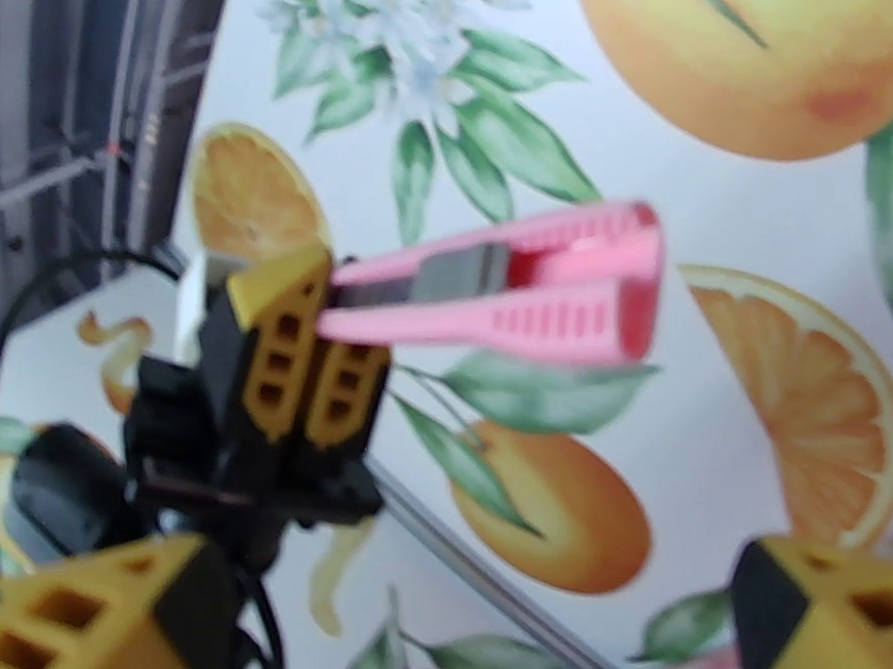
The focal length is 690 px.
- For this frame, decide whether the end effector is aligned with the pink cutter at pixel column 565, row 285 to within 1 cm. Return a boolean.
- false
